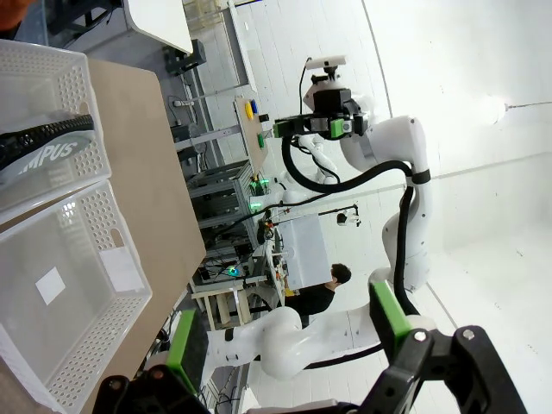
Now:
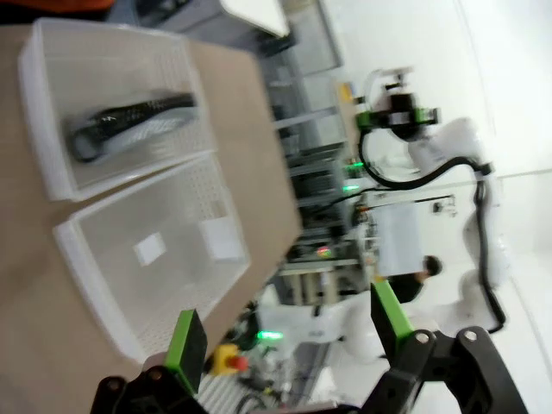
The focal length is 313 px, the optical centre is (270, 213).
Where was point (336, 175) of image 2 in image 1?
[242, 193]
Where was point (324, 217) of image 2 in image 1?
[230, 236]
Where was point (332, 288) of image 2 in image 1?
[245, 306]
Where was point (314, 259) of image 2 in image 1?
[223, 279]
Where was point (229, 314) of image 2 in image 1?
[141, 348]
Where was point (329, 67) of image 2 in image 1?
[234, 85]
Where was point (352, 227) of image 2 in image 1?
[259, 244]
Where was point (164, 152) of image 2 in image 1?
[60, 179]
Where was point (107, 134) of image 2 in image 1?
[3, 162]
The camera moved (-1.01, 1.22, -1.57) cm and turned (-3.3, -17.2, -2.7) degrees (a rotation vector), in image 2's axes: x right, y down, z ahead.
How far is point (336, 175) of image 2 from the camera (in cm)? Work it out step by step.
In image 1: (242, 193)
Lens distortion: small
Corrected for the turn = (242, 193) rotated by (3.3, 17.2, 2.7) degrees = (339, 175)
Parallax in x = 339 - 336 = 3 px, too small to triangulate
Depth by eye ≈ 280.1 cm
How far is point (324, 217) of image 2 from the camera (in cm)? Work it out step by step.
In image 1: (230, 236)
Lens distortion: small
Corrected for the turn = (230, 236) rotated by (3.3, 17.2, 2.7) degrees = (324, 218)
Parallax in y = 218 - 217 = 1 px, too small to triangulate
Depth by eye ≈ 326.6 cm
